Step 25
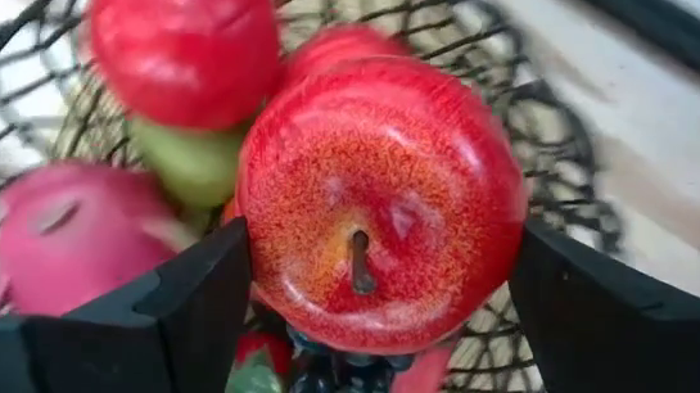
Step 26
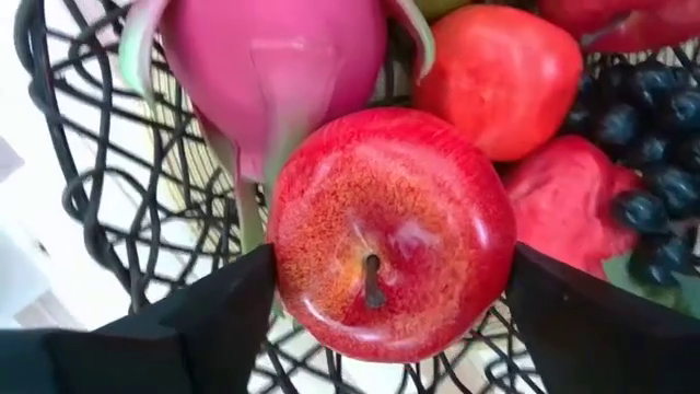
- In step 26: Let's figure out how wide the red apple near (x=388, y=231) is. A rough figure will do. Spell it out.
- sixty-eight millimetres
